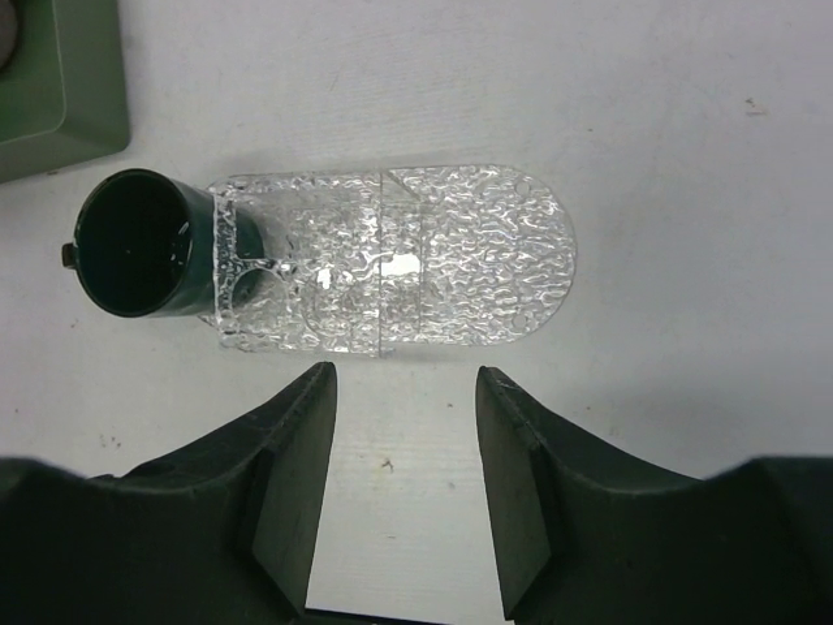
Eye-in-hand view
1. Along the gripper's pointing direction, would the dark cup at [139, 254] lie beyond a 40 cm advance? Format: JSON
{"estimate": false}
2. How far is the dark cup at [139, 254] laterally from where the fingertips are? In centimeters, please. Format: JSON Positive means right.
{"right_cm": -18.7}
